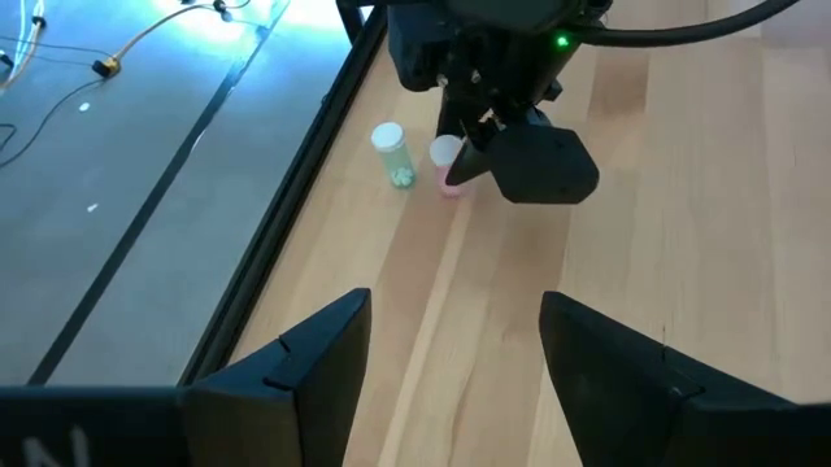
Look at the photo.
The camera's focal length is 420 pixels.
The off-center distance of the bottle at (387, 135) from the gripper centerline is 1.5 inches left.
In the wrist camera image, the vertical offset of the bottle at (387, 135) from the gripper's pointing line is 0.7 inches up.
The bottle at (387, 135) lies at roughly 13.5 inches from the camera.
